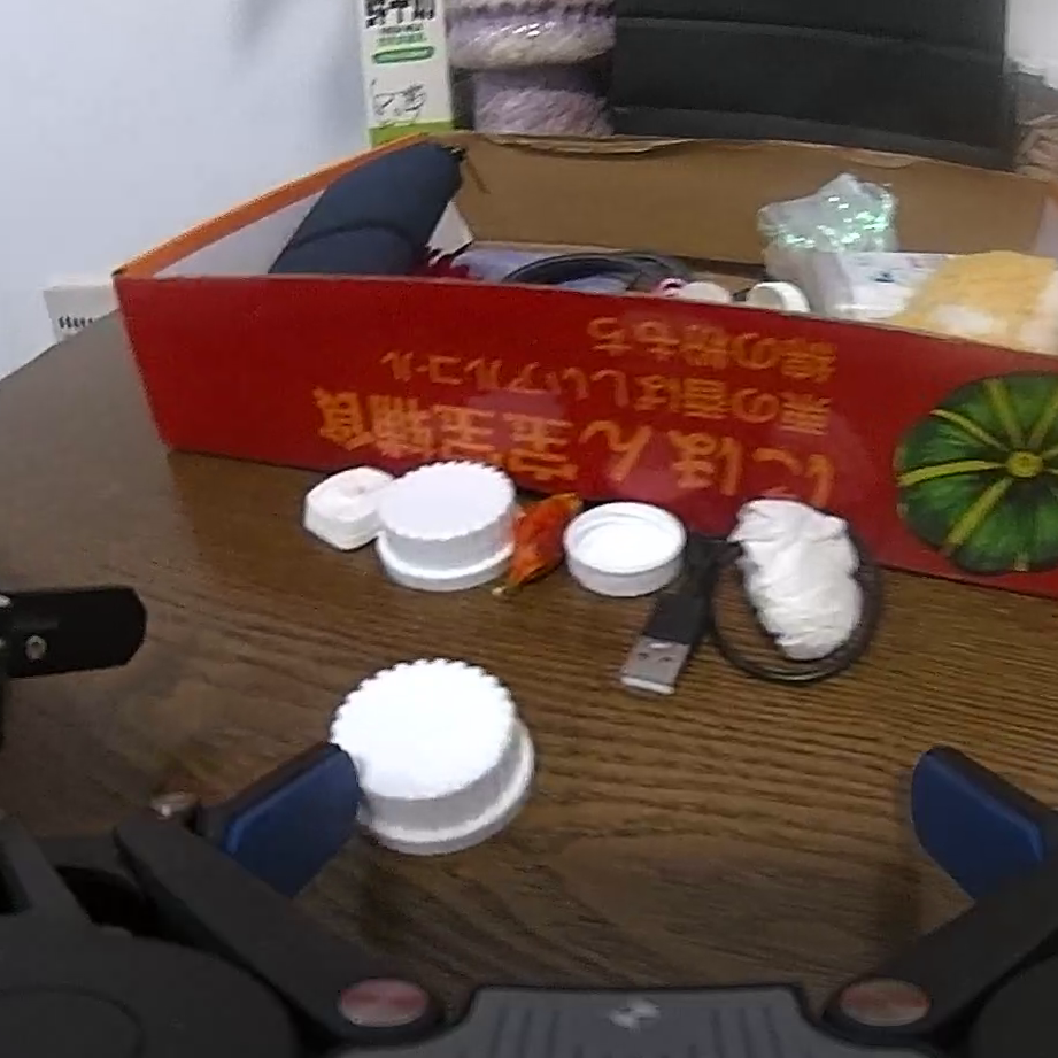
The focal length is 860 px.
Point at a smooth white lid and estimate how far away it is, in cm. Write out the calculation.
Pixel: (625, 549)
Edges: (564, 550), (684, 550)
Size in the image = 684 - 564 = 120 px
True size ~ 3.1 cm
Depth = focal length * true size / size in the image = 860 * 3.1 / 120 = 22.2 cm
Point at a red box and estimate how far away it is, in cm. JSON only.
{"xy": [522, 400], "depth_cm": 22.6}
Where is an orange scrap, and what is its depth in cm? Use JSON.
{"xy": [539, 540], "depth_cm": 22.5}
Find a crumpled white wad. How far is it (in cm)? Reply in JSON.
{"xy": [803, 578], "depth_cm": 19.3}
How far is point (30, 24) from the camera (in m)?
0.772
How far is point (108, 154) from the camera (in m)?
0.858
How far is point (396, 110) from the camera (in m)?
0.601
